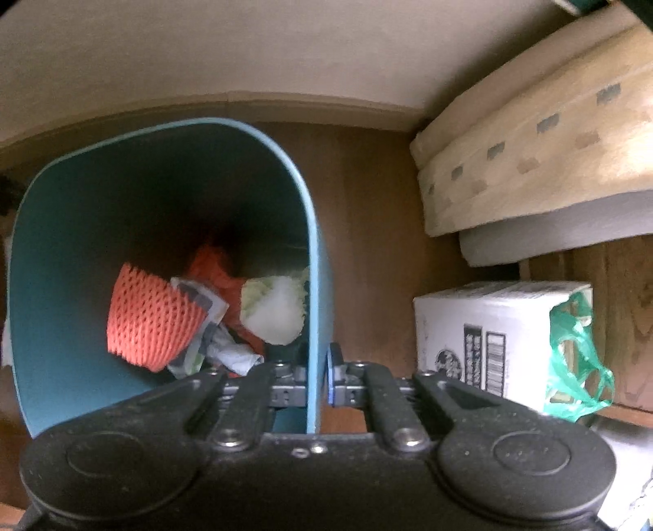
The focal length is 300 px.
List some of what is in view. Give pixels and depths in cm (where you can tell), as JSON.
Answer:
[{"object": "white printed carton", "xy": [490, 343], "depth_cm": 28.8}, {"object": "orange foam net", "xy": [151, 319]}, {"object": "green plastic bag", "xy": [576, 360]}, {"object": "mattress", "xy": [531, 155], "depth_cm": 21.5}, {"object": "teal trash bin", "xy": [312, 245]}]

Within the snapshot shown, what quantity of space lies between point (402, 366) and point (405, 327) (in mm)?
58

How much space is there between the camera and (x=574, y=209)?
9.62 inches

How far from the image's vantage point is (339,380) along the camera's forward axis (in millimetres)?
99

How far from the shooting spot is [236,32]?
0.626ft

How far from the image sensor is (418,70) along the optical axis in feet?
0.893

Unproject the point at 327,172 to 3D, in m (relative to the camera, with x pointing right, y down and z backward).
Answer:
(0.002, -0.138, -0.387)

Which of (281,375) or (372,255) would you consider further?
(372,255)

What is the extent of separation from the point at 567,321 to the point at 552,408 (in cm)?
9.6

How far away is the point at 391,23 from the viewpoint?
195 mm

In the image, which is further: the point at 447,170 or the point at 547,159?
the point at 447,170

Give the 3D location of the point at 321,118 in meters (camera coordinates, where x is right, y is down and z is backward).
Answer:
(-0.005, -0.216, -0.373)

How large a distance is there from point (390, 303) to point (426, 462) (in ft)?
1.226

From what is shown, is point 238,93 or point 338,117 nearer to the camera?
point 238,93

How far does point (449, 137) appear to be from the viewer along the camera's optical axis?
322mm

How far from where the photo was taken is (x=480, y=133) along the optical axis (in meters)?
0.266

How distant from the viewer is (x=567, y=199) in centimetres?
19.2
